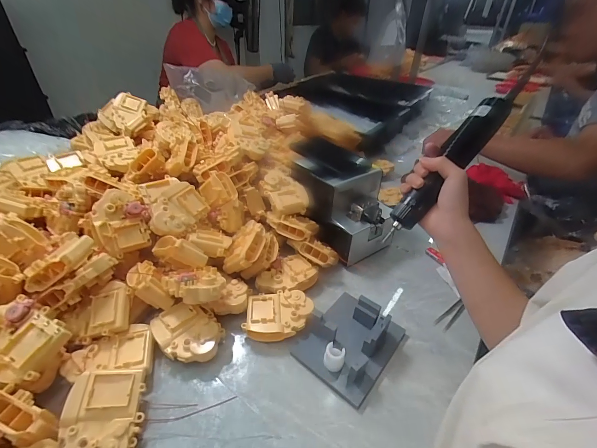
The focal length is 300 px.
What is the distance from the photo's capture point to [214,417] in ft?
1.141

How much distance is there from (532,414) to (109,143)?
726 millimetres

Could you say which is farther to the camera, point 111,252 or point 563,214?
point 563,214

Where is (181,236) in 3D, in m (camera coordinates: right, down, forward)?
(-0.182, 0.020, 0.463)

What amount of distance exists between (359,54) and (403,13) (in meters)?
1.579

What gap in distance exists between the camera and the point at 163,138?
24.75 inches

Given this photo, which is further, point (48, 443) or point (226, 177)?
point (226, 177)

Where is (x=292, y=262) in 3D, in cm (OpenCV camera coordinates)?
(-1.1, 6.7, 51.7)

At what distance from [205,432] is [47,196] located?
51.0cm

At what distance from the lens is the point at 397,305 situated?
0.483m

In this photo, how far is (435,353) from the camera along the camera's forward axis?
42.2 centimetres

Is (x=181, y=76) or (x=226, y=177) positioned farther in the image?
(x=181, y=76)

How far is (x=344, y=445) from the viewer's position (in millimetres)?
329

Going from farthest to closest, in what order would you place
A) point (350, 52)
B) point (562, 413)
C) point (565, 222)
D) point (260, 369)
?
point (350, 52) > point (565, 222) > point (260, 369) > point (562, 413)

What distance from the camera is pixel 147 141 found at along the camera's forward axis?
2.371 ft

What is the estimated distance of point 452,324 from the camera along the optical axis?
45.6 centimetres

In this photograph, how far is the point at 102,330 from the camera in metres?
0.381

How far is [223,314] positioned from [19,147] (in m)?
0.782

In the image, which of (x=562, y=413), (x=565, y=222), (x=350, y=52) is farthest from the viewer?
(x=350, y=52)

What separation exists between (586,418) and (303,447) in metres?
0.266

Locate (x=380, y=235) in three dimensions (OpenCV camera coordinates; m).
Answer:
(0.153, 0.022, 0.554)

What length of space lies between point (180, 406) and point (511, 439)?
33.5cm

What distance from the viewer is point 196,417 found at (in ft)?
1.137
